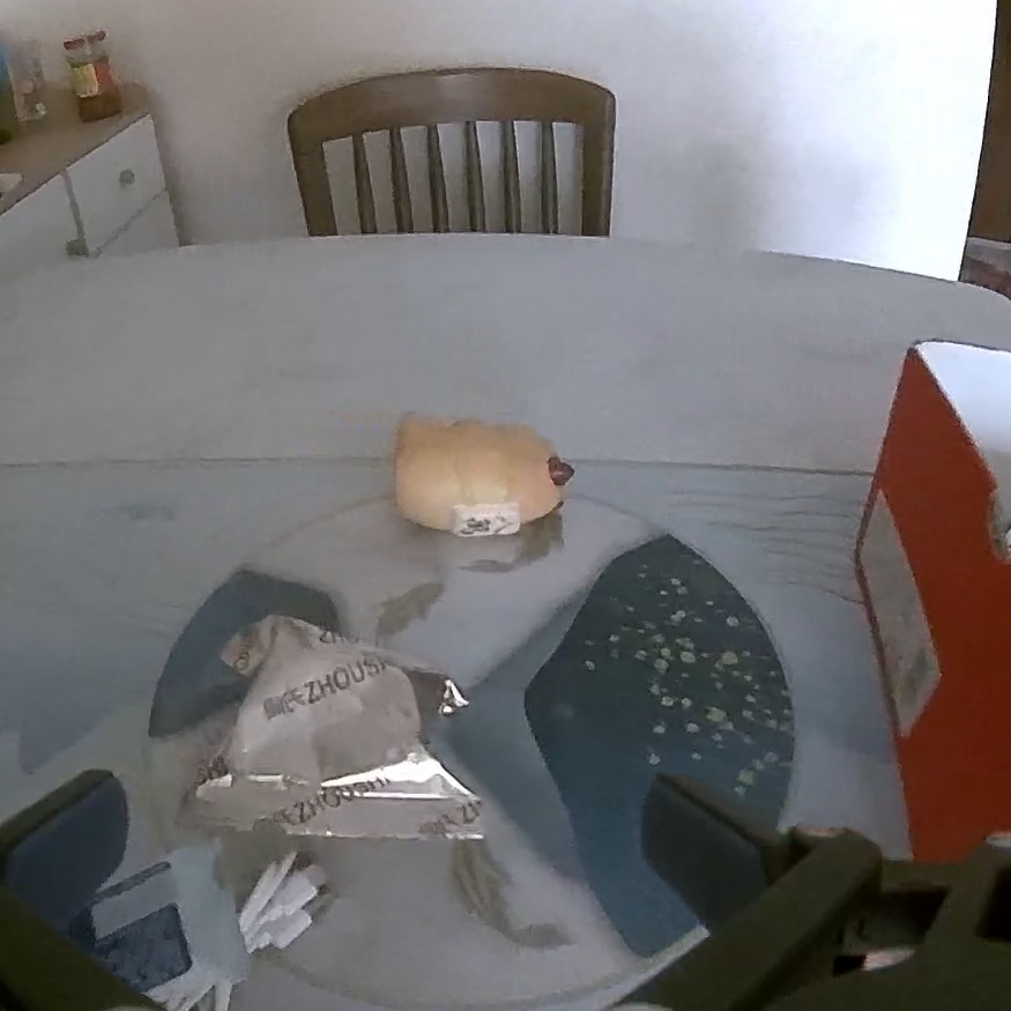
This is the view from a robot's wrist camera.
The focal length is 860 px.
* **the plush length:** 2.9in
* **the plush width (real):** 1.9in
* **larger camera distance the wooden chair or the red box:** the wooden chair
* **estimated depth of the foil pack:** 10.1in
